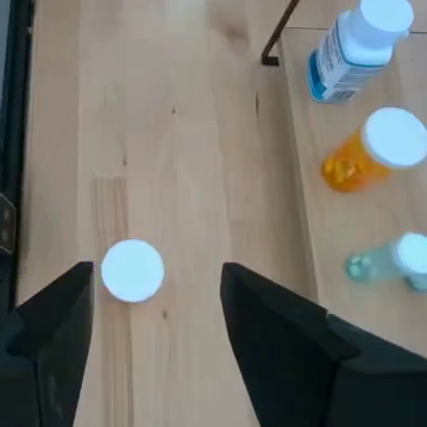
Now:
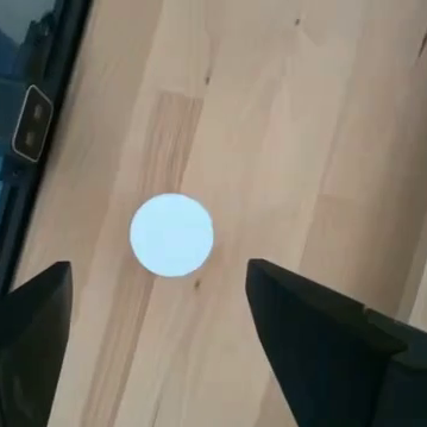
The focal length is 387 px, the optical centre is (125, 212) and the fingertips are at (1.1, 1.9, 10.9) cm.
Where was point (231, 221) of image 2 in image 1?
[173, 256]
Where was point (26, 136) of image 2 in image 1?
[2, 233]
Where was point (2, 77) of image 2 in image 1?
out of view
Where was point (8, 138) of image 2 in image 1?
out of view
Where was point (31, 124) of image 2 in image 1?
[4, 224]
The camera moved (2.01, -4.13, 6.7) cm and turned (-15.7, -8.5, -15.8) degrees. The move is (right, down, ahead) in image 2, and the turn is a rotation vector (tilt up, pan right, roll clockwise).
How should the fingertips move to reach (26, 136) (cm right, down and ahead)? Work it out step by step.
In image 1: (2, 233)
Lens distortion: small
Corrected for the turn = (2, 233) rotated by (15.7, 8.5, 15.8) degrees = (73, 101)
Parallax in x = 73 - 26 = 47 px
Pixels from centre = 73 - 125 = -52 px
Depth = (focal length · move right - pixels from centre · move ahead) / parallax = (387 · 2.01 - (-52) · 6.7) / 47 = (777.87 - (-348.4)) / 47 = 1126.27 / 47 = 24.0 cm
Right of the camera = (x - centre x) · depth / focal length = (26 - 125) · 24.0 / 387 = -6.1 cm
Down from the camera = (y - centre y) · depth / focal length = (136 - 212) · 24.0 / 387 = -4.7 cm
Offset = (right, down, depth) - fingertips = (-6.1, -4.7, 24.0) - (1.1, 1.9, 10.9) = (-7.2, -6.6, 13.1) cm
If I closed now, would that point be between the fingertips? no
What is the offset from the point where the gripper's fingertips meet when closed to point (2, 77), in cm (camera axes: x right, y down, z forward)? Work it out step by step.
In image 1: out of view, so can't triangulate
Estimated depth ≈ 23.1 cm
Right of the camera = (x - centre x) · depth / focal length = (2 - 125) · 23.1 / 387 = -7.3 cm
Down from the camera = (y - centre y) · depth / focal length = (77 - 212) · 23.1 / 387 = -8.1 cm
Offset = (right, down, depth) - fingertips = (-7.3, -8.1, 23.1) - (1.1, 1.9, 10.9) = (-8.4, -10.0, 12.2) cm
If I closed now, would that point be between the fingertips? no
